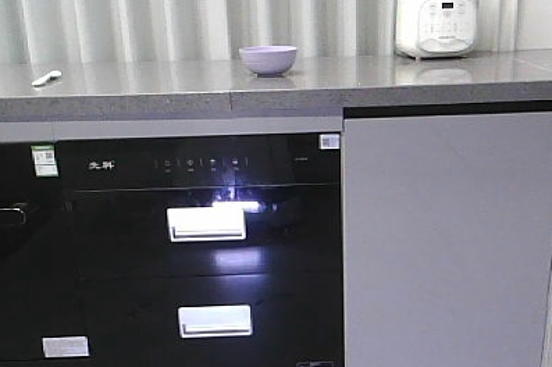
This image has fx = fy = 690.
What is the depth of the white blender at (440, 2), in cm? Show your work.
Real size ≈ 19.4 cm
Edge pixels: (398, 2), (477, 2)
Size in the image = 477 - 398 = 79 px
Distance = focal length × real size / size in the image = 690 × 19.4 / 79 = 169.4 cm
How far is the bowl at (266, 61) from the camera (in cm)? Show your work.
Real size ≈ 11.7 cm
Edge pixels: (242, 61), (294, 61)
Size in the image = 294 - 242 = 52 px
Distance = focal length × real size / size in the image = 690 × 11.7 / 52 = 155.2 cm
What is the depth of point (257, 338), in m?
1.590
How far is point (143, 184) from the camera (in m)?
1.441
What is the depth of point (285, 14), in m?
1.886
